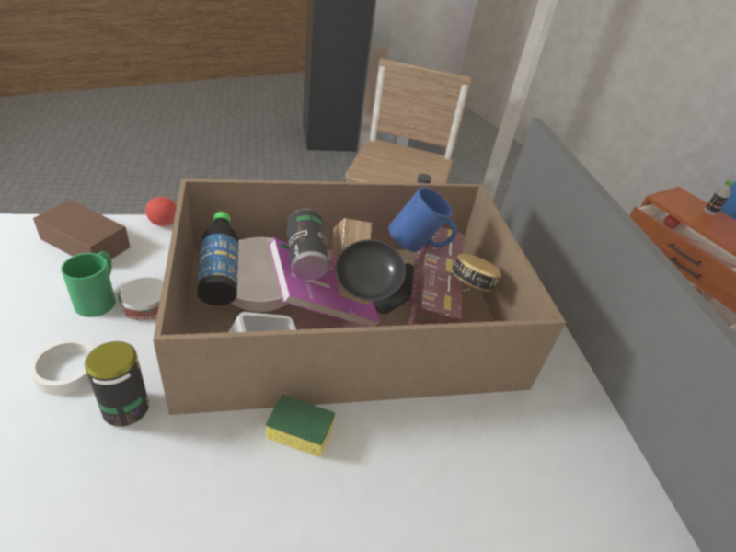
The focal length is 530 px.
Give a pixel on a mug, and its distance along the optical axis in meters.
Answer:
(422, 221), 0.944 meters

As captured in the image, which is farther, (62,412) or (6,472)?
(62,412)

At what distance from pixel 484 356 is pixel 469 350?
0.108 feet

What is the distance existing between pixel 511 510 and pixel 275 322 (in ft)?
1.479

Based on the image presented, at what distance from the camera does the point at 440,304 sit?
3.059 feet

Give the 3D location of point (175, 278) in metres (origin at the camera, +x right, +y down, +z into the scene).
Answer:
(-0.304, 0.004, 0.830)

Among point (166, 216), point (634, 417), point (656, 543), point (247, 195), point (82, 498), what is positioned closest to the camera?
point (82, 498)

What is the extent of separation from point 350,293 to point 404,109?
5.919 feet

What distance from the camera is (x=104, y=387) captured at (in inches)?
27.91

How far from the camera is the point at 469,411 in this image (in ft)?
2.857

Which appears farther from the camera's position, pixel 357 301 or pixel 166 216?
pixel 166 216

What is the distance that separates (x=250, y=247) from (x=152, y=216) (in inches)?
9.49

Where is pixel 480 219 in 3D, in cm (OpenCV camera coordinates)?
(23.4, -11.8, 109.3)

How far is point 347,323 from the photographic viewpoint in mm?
984

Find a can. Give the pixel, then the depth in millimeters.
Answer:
[476,272], 916 millimeters

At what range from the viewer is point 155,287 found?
0.949 meters

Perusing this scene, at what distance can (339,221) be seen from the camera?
109.5 centimetres

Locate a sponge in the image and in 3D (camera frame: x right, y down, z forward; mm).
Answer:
(300, 425), at (-99, 218, 768)

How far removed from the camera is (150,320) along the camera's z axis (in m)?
0.935

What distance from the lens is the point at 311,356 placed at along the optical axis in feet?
2.504
